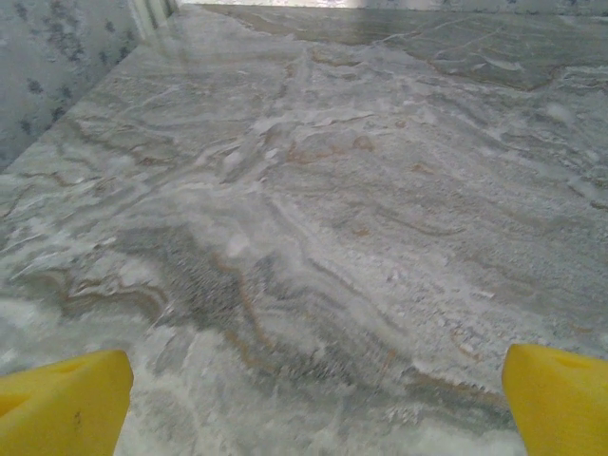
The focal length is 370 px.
The camera is separated from the surface at (131, 46) by 0.401 m.
The camera is separated from the surface at (56, 357) by 0.166 m.
The camera is separated from the surface at (371, 306) by 0.174 m.
The camera is separated from the surface at (591, 96) by 0.269 m.
The camera is separated from the surface at (332, 163) by 0.237 m.
The camera is separated from the surface at (402, 95) by 0.282 m.
Relative to the camera, the surface at (548, 76) sits at a depth of 0.288 m.
